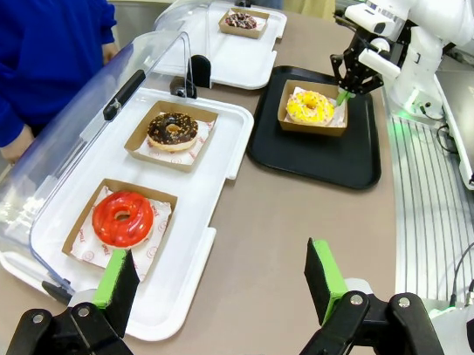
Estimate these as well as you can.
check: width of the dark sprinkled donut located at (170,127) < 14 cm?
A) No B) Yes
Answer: B
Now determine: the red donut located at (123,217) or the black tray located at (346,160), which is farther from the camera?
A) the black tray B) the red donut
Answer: A
